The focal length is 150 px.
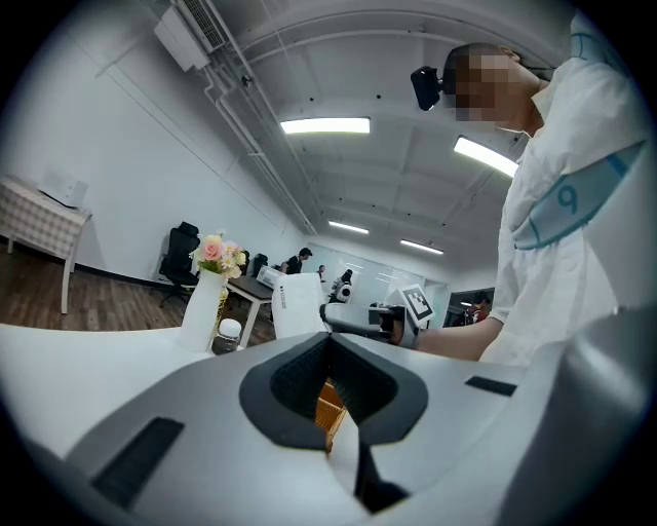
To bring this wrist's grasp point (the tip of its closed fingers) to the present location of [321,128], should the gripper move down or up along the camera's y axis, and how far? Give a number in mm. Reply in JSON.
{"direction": "up", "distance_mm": 1688}

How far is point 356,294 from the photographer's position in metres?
5.007

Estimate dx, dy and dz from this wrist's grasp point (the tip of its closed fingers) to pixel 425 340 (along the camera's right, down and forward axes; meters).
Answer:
(0.156, 0.085, 0.111)

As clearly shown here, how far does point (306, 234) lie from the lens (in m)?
5.940

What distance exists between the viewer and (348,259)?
5.373 metres

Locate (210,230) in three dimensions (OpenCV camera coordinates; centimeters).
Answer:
(-221.1, -53.4, 247.7)

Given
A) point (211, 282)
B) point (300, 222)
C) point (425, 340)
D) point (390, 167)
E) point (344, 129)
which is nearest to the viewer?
point (425, 340)

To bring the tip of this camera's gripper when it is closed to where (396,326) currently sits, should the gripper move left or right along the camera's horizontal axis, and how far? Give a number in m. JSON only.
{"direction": "right", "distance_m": 0.095}

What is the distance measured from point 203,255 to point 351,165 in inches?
150.52

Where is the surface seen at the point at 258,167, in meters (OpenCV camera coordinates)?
(-1.624, -2.099, 3.086)

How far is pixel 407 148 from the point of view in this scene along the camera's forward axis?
2.239 metres

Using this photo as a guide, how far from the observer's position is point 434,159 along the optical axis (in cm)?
230.0

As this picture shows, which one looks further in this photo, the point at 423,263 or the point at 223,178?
the point at 423,263

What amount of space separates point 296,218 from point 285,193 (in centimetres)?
180.8

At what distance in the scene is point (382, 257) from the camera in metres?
5.155

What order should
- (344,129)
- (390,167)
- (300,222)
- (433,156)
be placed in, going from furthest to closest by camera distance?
(300,222) > (390,167) > (433,156) > (344,129)

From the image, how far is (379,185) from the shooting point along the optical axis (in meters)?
3.635

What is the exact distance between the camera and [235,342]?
383 millimetres

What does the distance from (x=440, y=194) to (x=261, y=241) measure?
4.669 metres

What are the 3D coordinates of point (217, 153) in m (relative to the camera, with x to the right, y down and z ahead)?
(-1.939, -1.836, 2.032)

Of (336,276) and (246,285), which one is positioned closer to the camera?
(246,285)

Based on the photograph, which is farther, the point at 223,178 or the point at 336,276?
the point at 336,276

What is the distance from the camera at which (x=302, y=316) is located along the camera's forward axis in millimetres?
172

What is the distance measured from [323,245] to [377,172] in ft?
10.376

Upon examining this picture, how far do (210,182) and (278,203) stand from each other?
2162mm

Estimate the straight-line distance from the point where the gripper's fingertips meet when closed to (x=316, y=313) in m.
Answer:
0.069

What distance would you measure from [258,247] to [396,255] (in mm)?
4370
